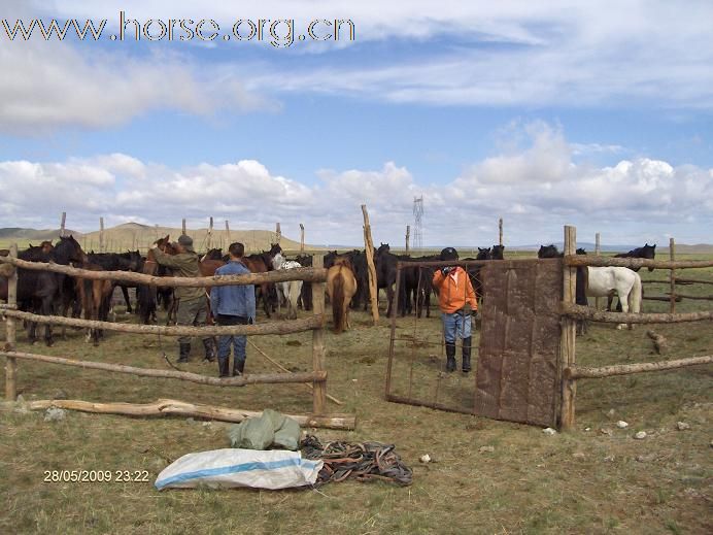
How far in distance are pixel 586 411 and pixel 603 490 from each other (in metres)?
2.33

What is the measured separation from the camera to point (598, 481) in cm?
502

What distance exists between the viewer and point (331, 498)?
4.66 metres

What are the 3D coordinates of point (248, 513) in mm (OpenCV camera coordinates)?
(-758, 1733, 4340)

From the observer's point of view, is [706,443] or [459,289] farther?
[459,289]

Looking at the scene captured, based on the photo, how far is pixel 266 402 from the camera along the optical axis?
7406mm

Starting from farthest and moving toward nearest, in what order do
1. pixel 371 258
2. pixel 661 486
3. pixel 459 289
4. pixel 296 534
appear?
pixel 371 258
pixel 459 289
pixel 661 486
pixel 296 534

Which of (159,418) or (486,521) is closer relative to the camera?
(486,521)

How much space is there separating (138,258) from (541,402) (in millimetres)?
12832

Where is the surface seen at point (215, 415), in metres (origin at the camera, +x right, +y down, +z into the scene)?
(-1.44, 1.52, 6.30)

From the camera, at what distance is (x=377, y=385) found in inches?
345

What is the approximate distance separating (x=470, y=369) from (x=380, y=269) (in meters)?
7.70

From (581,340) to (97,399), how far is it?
28.8 feet

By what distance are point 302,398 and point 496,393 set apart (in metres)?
2.41

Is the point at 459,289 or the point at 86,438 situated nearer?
the point at 86,438

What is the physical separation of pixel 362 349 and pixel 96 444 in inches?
254

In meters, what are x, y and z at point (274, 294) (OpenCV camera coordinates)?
(-2.30, 0.75, 17.30)

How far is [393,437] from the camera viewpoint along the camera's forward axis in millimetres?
6301

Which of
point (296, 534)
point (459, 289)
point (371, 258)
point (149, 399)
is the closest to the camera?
point (296, 534)

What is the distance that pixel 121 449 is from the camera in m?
5.52

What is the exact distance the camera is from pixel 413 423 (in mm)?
6848

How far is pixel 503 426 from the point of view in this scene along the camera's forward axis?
21.9ft

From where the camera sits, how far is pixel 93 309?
11703 millimetres
